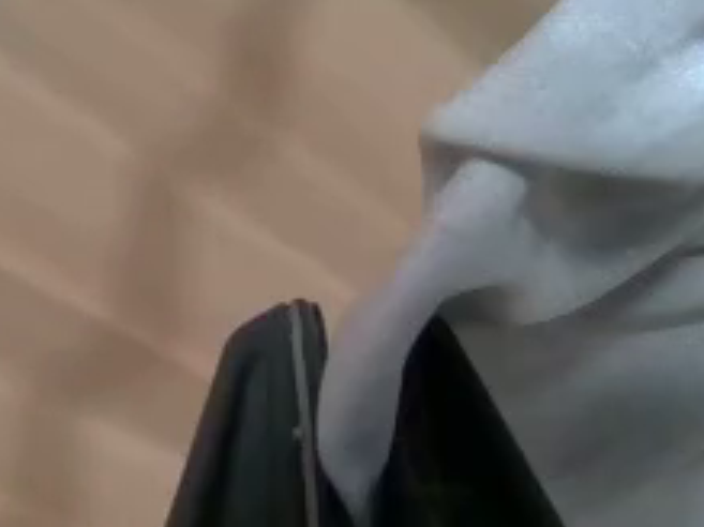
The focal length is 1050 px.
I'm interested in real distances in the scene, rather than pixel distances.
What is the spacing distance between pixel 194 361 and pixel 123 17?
0.259 metres

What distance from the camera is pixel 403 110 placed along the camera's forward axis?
0.902 m

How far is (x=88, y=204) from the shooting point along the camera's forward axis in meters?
0.746

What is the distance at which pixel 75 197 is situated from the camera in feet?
2.431

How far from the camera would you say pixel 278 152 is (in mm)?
832

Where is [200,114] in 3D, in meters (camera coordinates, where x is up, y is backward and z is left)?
(0.111, -0.796, 0.115)

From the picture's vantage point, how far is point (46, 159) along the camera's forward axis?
2.388ft

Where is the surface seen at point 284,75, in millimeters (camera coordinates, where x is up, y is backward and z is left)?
(144, -835, 55)

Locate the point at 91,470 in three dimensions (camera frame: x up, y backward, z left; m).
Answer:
(-0.153, -0.751, 0.193)

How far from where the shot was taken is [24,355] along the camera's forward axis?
0.719m

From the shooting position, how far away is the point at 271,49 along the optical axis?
829mm

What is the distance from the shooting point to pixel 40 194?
28.59 inches

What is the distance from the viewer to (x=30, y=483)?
727 mm
